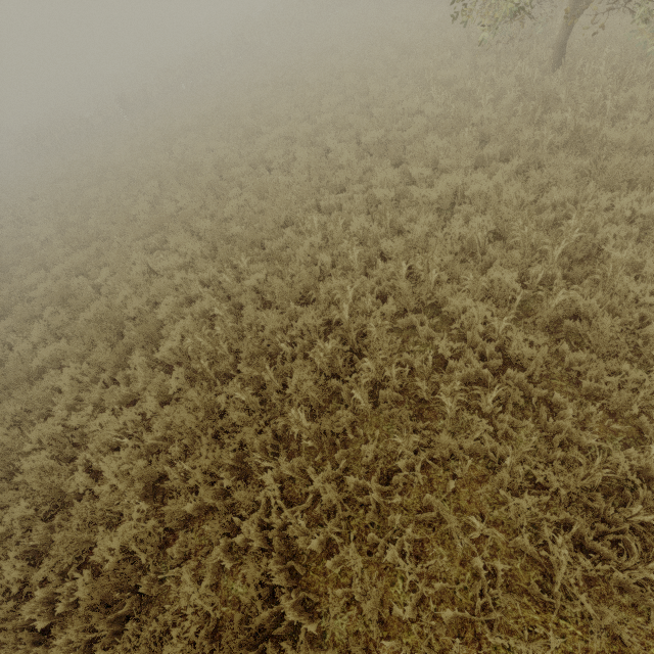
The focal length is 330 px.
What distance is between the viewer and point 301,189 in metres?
8.55

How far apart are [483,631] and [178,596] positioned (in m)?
3.45

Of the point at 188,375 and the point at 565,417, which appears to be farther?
the point at 188,375

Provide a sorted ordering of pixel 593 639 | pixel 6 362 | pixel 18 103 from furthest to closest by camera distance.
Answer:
pixel 18 103, pixel 6 362, pixel 593 639

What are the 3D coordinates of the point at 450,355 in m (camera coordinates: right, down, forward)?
(1.72, 0.39, 4.55)

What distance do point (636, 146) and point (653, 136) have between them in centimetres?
24

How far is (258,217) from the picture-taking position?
29.1 feet

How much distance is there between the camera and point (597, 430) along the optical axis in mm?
3736

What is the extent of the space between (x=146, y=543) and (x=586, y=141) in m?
10.3

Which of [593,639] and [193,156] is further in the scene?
[193,156]

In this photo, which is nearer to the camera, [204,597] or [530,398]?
[204,597]

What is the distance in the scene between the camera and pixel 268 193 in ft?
31.5

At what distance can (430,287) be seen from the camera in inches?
216

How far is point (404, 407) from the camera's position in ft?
14.0

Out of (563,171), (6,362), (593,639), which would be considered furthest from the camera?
(6,362)

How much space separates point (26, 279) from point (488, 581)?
583 inches

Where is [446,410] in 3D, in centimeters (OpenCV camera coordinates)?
(158, 110, 434)

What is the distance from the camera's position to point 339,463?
444cm

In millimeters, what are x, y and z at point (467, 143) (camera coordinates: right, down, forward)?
(3402, -4441, 7918)

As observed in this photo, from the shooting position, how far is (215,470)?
442 centimetres

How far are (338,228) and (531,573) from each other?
5.96 m
